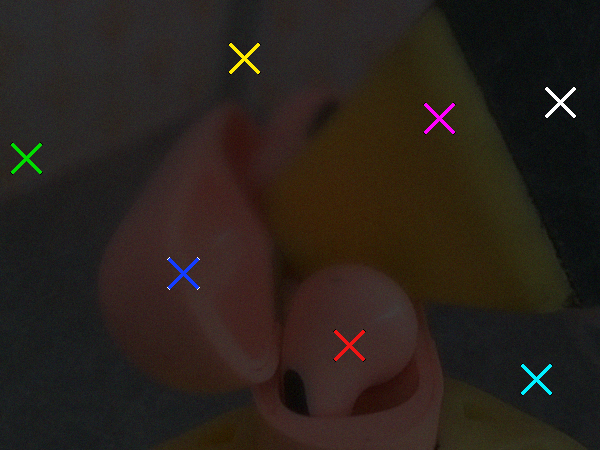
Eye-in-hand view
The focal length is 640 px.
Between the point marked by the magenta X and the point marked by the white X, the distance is 0.012 m.
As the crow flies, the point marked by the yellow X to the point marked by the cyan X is 0.556 m.
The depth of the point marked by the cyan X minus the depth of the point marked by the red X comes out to 0.568 m.
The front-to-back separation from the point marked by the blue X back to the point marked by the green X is 0.638 m.
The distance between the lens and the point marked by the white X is 0.061 m.
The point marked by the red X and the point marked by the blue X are 0.020 m apart.
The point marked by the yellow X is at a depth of 0.879 m.
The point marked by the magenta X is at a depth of 0.065 m.
